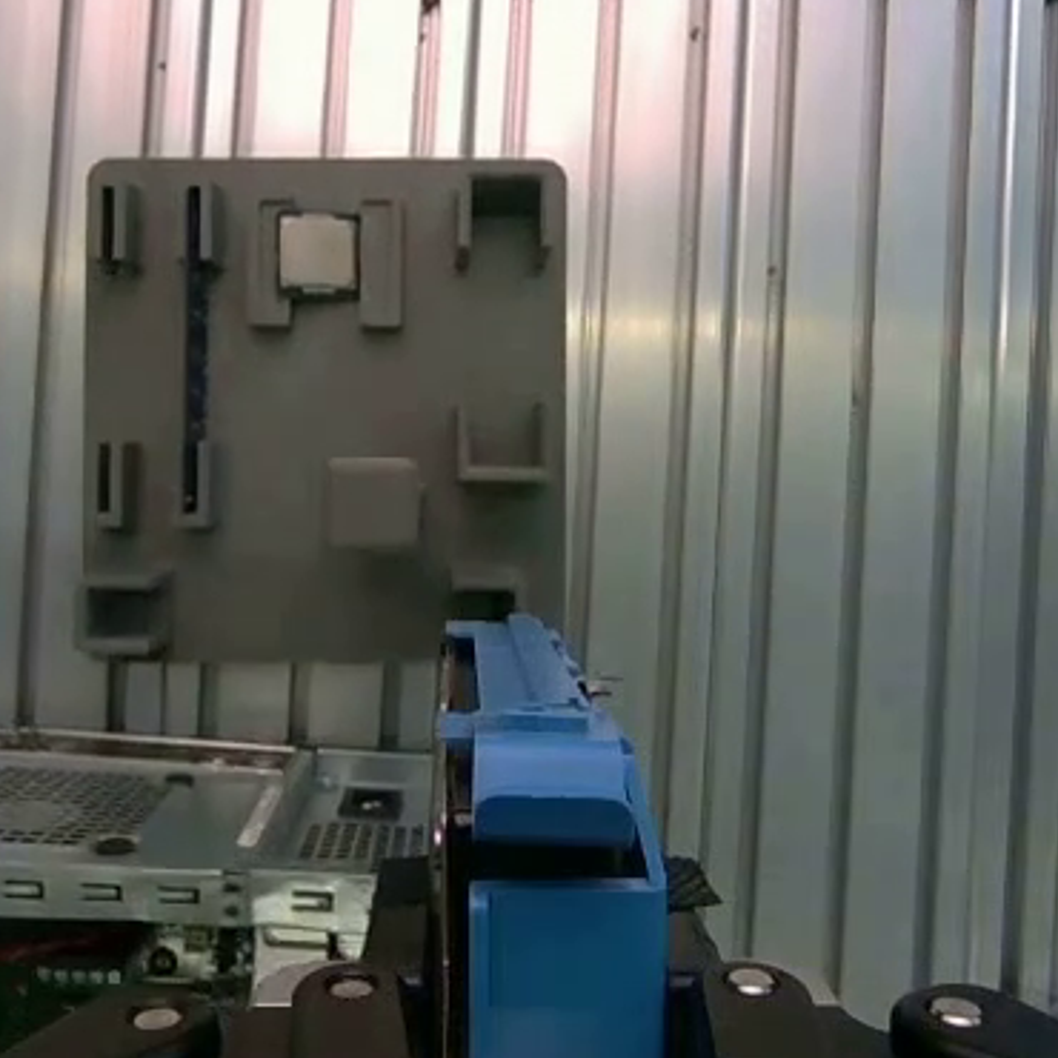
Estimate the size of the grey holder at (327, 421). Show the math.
Real span ≈ 21.5 cm
Edges: (323, 161), (323, 659)
Apparent span = 659 - 161 = 498 px
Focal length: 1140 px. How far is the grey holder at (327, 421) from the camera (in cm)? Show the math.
Depth = focal length · real span / apparent span = 1140 · 21.5 / 498 = 49.2 cm
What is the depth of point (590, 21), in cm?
50.3
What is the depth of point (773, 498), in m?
0.499
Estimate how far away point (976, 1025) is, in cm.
11.0
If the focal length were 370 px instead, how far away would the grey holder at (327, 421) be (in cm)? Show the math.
Depth = focal length · real span / apparent span = 370 · 21.5 / 498 = 16.0 cm
